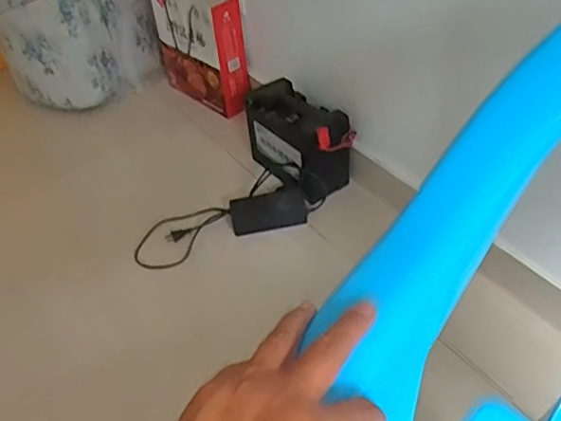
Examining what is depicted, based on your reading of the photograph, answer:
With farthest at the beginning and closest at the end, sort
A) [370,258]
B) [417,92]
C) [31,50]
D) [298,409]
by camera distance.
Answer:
[31,50] → [417,92] → [370,258] → [298,409]

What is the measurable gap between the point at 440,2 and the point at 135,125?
84.0 centimetres

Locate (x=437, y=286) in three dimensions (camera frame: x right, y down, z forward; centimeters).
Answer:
(11.3, 5.5, 42.3)

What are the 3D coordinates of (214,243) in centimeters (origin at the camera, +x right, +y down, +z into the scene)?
(-14.1, 7.0, 125.5)

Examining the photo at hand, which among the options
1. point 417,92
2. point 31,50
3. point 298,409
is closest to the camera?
point 298,409

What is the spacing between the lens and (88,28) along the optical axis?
5.065 ft

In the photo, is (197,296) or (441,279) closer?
(441,279)

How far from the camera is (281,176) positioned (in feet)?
4.317

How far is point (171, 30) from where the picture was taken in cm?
158.9

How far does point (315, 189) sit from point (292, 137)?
0.430ft

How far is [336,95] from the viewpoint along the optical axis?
1.356 m

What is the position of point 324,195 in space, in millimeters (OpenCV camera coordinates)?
(98, -33, 1297)

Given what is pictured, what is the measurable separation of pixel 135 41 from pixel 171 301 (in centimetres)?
81.6

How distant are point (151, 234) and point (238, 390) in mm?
1021

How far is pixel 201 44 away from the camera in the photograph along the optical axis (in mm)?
1511

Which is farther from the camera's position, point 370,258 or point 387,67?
point 387,67

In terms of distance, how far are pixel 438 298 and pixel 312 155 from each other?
87.8 cm

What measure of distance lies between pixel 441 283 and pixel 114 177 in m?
1.197

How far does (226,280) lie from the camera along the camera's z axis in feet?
4.217

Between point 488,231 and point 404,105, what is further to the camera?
point 404,105

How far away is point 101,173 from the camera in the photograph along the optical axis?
147.3 cm

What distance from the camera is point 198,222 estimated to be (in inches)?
50.11

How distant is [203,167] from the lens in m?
1.590
